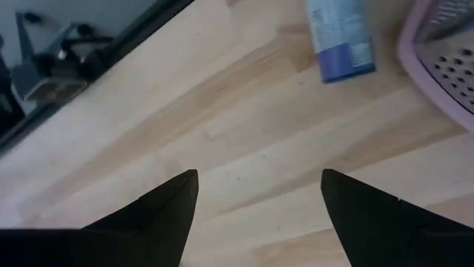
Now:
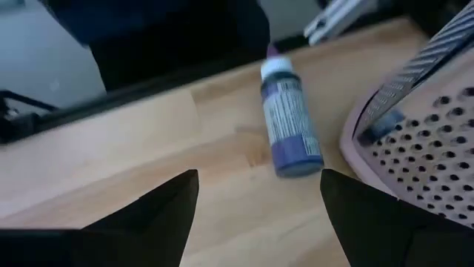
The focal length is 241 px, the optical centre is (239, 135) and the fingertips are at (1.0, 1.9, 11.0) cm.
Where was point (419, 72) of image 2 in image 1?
out of view
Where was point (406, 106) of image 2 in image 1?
out of view
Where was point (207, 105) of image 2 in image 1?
[243, 8]
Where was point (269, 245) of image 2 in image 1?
[319, 141]
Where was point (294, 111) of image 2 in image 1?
[339, 16]
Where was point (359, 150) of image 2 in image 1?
[421, 55]
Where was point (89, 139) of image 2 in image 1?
[149, 65]
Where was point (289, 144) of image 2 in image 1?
[334, 55]
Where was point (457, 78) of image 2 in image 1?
out of view
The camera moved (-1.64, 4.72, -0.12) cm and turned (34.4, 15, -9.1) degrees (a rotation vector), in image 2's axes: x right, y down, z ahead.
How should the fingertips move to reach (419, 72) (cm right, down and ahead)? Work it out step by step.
Match in image 1: out of view, so can't triangulate
Depth ~ 12.6 cm
Right of the camera ~ 9.6 cm
Down from the camera ~ -3.4 cm
Offset = (right, down, depth) - fingertips = (9.6, -3.4, 12.6) - (1.0, 1.9, 11.0) = (8.6, -5.3, 1.6) cm
Between the fingers? no
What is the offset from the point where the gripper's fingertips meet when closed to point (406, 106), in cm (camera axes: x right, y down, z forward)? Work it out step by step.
Match in image 1: out of view, so can't triangulate
Depth ~ 12.4 cm
Right of the camera = (x - centre x) * depth / focal length = (406 - 239) * 12.4 / 241 = 8.6 cm
Down from the camera = (y - centre y) * depth / focal length = (106 - 135) * 12.4 / 241 = -1.5 cm
Offset = (right, down, depth) - fingertips = (8.6, -1.5, 12.4) - (1.0, 1.9, 11.0) = (7.6, -3.4, 1.4) cm
Between the fingers? no
